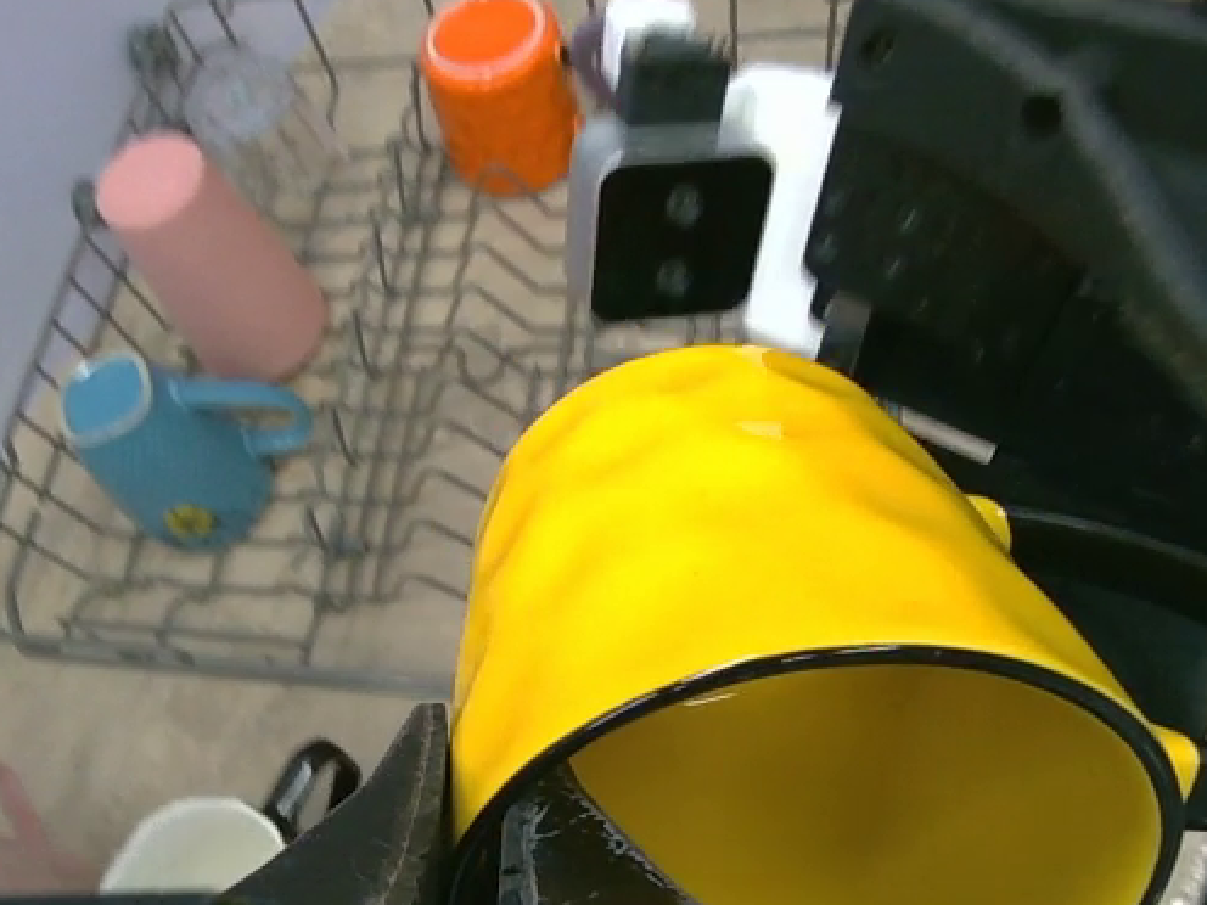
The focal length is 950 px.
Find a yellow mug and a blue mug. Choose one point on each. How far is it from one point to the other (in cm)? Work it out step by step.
Yellow mug: at (789, 658), depth ≈ 9.3 cm
Blue mug: at (152, 429), depth ≈ 46.4 cm
Gap in the image plane ≈ 22.9 cm
Depth gap = 46.4 − 9.3 = 37.1 cm
Straight-line distance = √(gap in the image plane² + depth gap²) = √(22.9² + 37.1²) = 43.6 cm
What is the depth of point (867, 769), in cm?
15.6
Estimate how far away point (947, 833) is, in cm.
14.5
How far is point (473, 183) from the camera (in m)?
0.600
